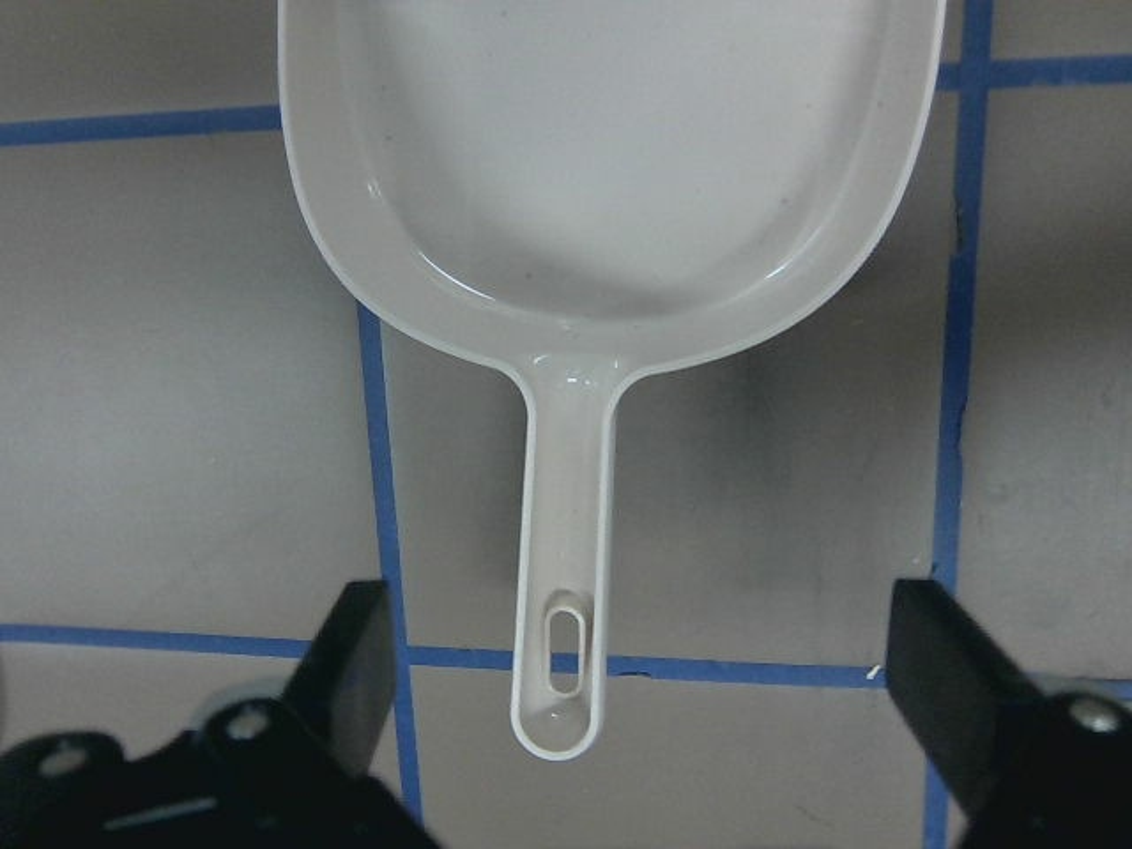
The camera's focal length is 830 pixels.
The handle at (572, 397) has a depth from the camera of 28.4 centimeters.
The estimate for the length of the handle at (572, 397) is 13.1 centimeters.
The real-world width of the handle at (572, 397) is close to 2.9 centimeters.
